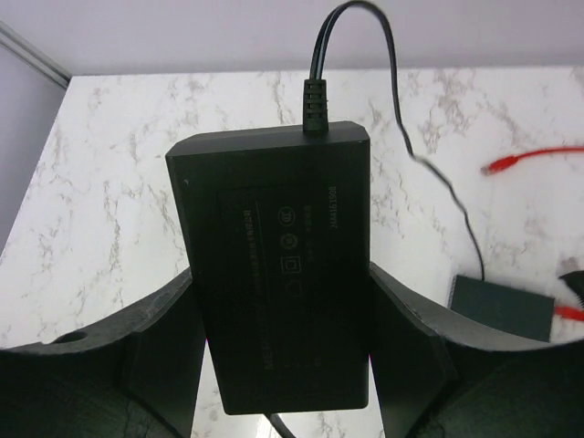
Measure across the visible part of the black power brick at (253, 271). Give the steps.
Real size ~ 5.7 cm
Opposite edges: (193, 275), (367, 264)
Size in the image = sqrt((367 - 193)**2 + (275 - 264)**2) = 174 px
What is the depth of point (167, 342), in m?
0.09
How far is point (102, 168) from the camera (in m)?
0.66
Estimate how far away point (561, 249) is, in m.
0.41
